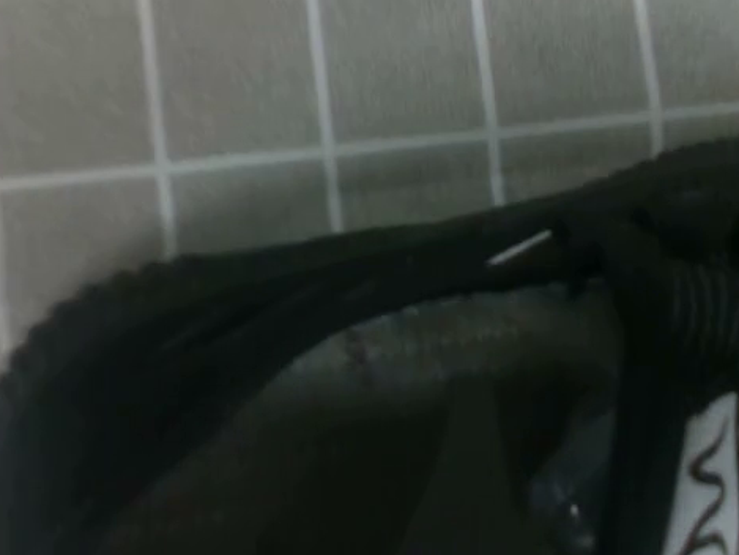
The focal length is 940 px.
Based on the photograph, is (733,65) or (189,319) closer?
(189,319)

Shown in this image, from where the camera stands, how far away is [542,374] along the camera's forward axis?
0.23 m

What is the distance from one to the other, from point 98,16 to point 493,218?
0.348 feet

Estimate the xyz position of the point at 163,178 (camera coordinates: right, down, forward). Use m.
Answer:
(-0.049, -0.024, 0.225)

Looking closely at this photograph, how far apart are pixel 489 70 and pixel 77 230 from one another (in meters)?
0.11

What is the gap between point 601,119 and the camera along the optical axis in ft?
0.77

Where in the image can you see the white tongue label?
[703, 505]

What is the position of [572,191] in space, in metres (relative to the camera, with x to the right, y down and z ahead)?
(0.049, -0.021, 0.232)

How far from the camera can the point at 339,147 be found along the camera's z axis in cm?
22.9

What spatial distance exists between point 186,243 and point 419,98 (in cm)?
6.7

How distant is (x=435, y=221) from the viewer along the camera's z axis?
23.0cm

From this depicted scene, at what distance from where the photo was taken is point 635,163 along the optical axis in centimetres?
23.5

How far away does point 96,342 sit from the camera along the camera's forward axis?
0.21 meters

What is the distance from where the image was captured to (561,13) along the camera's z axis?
0.23 meters

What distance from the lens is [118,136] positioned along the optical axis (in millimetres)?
225

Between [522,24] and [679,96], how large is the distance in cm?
4.3
